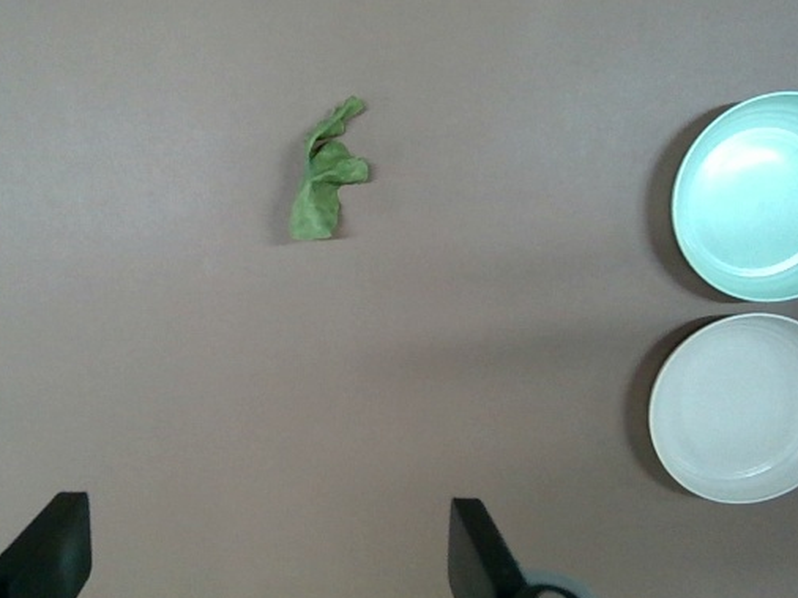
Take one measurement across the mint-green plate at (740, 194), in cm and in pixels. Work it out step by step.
Real span ≈ 18.4 cm
Edge pixels: (740, 104), (740, 297)
Apparent span = 297 - 104 = 193 px
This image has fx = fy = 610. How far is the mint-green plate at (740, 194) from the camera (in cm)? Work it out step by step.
Depth = focal length × real span / apparent span = 610 × 18.4 / 193 = 58.2 cm
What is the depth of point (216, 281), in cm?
62.0
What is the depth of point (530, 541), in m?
0.657
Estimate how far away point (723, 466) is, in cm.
63.7
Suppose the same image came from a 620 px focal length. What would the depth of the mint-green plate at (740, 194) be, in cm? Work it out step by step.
Depth = focal length × real span / apparent span = 620 × 18.4 / 193 = 59.1 cm
